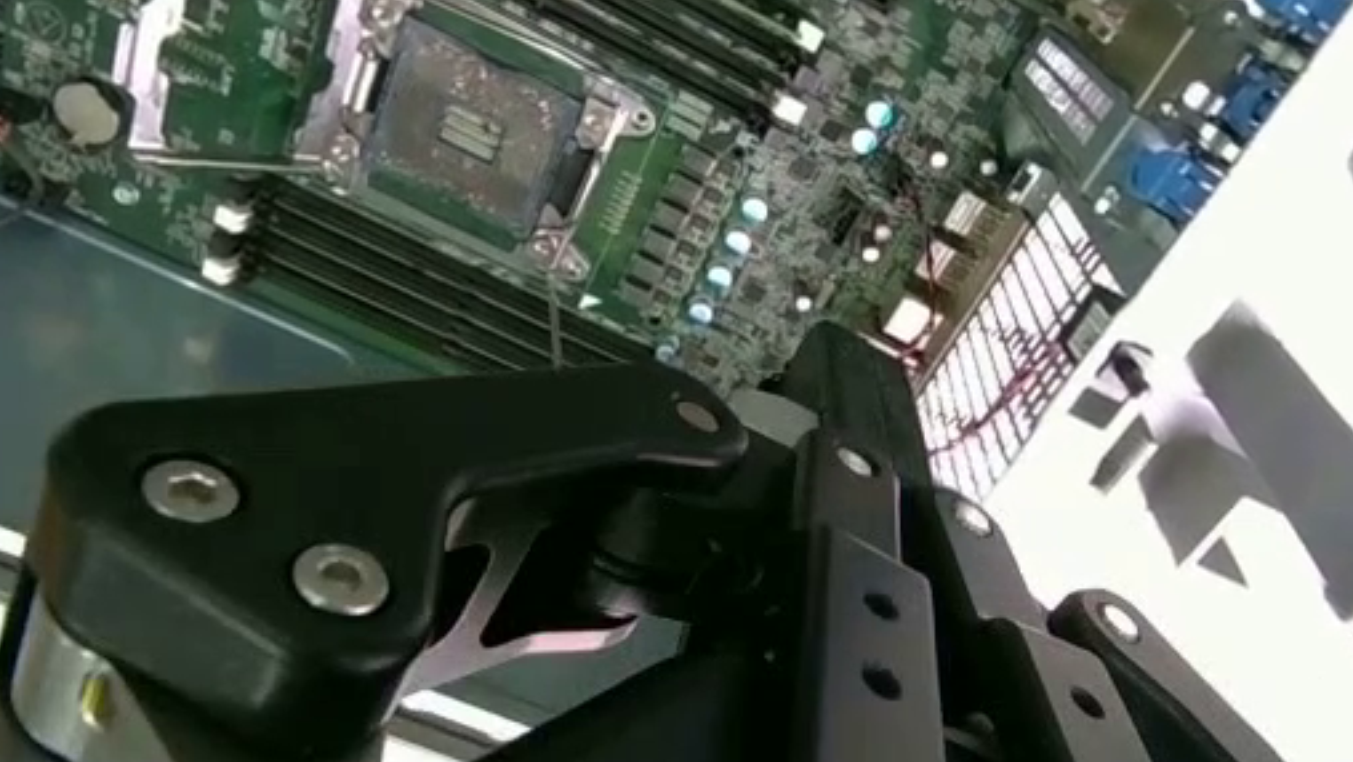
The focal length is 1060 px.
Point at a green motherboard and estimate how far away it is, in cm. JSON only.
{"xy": [424, 81], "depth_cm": 32.8}
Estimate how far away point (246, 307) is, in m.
0.37
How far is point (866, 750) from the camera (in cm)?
7.7
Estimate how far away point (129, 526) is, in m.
0.07
